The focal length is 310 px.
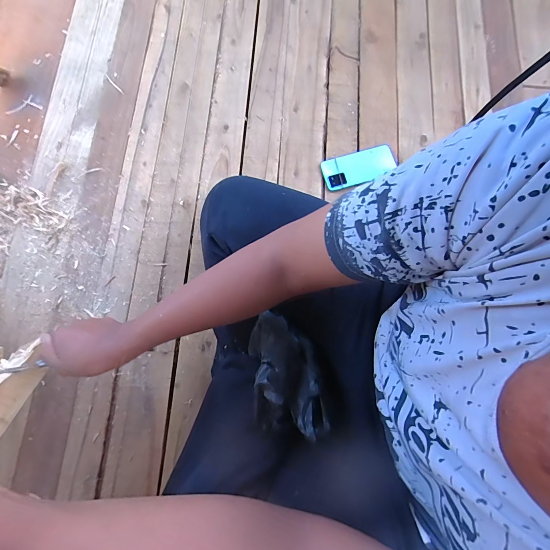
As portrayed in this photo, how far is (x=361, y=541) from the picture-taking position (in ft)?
0.94

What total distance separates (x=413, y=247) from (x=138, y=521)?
1.054 feet

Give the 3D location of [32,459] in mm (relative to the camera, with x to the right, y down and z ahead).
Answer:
(-444, 337, 566)

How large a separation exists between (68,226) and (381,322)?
66.0 cm

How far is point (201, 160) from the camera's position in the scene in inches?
28.00

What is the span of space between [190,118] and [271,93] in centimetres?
20.7

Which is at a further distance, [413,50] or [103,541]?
[413,50]

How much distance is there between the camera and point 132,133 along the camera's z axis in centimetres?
72.0

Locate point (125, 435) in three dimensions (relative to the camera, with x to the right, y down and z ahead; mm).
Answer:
(-276, 297, 571)

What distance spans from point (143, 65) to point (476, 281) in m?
0.88

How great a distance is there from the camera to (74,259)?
2.125ft

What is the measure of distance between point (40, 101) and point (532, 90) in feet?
4.02

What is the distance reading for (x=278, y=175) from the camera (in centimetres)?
71.3

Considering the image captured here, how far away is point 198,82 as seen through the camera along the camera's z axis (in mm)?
758

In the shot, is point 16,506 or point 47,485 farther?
point 47,485

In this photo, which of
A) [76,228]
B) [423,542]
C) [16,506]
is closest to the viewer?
[16,506]

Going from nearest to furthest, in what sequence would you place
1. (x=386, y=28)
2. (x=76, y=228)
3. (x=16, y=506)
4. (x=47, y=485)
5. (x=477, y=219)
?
(x=477, y=219), (x=16, y=506), (x=47, y=485), (x=76, y=228), (x=386, y=28)

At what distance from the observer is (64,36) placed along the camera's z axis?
2.554ft

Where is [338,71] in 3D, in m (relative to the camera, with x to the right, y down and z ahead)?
(0.159, -0.508, 0.772)

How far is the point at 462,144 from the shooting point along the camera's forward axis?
20.9 centimetres

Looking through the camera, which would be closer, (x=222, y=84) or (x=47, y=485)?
(x=47, y=485)

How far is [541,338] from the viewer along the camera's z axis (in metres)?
0.18

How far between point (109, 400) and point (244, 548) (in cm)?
42.5
